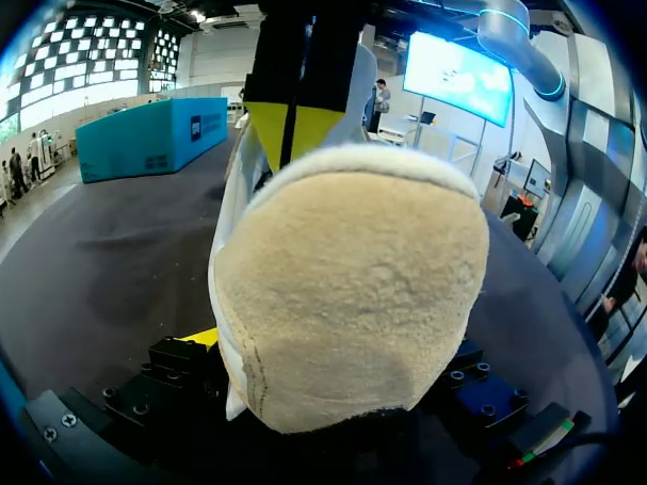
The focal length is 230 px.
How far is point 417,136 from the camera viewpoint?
3.231 meters

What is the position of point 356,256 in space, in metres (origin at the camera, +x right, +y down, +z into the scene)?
(0.006, 0.003, 0.042)

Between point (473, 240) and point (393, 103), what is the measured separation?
4498mm

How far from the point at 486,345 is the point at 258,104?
216 mm

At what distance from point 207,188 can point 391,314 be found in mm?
318

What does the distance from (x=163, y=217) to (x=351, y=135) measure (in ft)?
0.749

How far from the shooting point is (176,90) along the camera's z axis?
3.911 m

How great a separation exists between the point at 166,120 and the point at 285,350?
414 mm

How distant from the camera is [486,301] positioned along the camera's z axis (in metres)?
0.173

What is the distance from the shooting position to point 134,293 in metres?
0.124

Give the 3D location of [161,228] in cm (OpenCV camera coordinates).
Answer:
(-17.3, -1.5, 19.6)

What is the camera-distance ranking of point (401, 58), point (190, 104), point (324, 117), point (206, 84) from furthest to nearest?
point (206, 84) > point (401, 58) > point (190, 104) > point (324, 117)

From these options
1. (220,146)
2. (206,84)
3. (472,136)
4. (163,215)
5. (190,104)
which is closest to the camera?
(163,215)

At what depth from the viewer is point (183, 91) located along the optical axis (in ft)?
13.041

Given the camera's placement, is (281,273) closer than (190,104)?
Yes

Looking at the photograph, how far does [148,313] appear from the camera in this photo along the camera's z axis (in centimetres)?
11.5

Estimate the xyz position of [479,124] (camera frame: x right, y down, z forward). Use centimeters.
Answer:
(223.9, -168.4, 232.1)

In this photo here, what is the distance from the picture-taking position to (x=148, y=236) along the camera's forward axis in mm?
182

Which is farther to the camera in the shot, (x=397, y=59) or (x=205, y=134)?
(x=397, y=59)

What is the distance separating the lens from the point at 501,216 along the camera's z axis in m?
1.944

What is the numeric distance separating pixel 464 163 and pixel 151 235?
3.625 metres

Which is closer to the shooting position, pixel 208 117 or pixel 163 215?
pixel 163 215

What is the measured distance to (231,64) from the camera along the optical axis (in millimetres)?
3736
